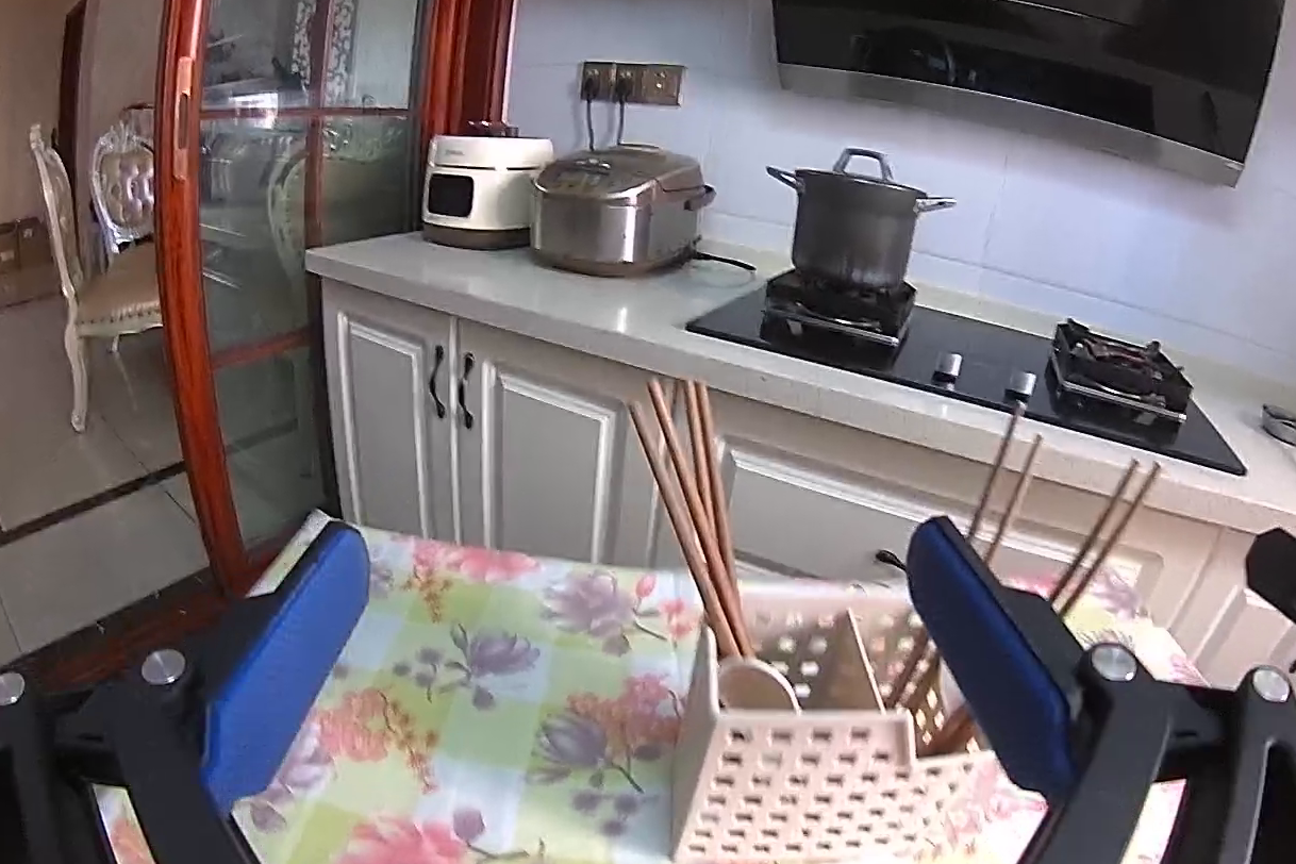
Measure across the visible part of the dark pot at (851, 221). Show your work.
Physical size ≈ 25.0 cm
Opposite edges: (769, 167), (909, 257)
Size in the image = √((909 - 769)² + (257 - 167)²) = 166 px
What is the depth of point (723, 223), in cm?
137.6
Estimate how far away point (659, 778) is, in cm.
33.0
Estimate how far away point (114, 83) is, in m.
3.077
